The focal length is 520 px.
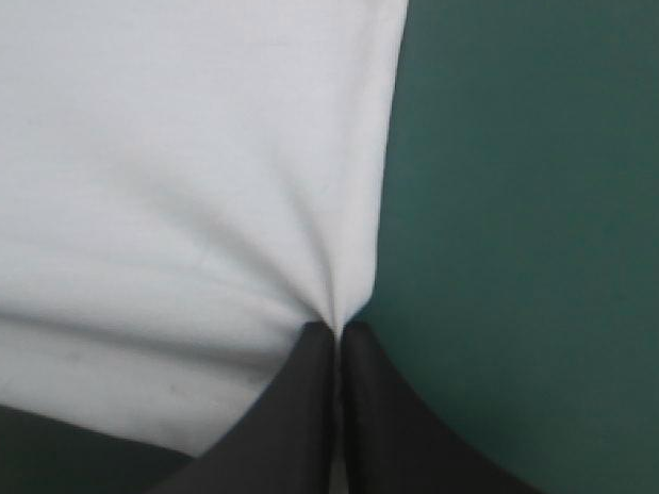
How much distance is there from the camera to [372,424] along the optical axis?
8.1cm

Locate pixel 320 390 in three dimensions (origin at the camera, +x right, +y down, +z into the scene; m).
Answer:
(-0.001, 0.025, 0.093)

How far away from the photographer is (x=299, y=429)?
7.8cm

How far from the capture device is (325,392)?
9.6cm

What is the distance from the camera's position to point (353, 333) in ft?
0.370

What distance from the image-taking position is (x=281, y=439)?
7.5 centimetres

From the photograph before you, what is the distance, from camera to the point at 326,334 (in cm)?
11.3

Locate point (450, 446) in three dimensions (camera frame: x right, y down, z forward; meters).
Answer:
(0.017, 0.027, 0.074)

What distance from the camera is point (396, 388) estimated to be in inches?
3.56

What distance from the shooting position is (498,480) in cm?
6.5

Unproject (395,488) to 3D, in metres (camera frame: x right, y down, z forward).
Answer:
(0.008, 0.028, 0.063)

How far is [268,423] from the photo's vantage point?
8.0 centimetres
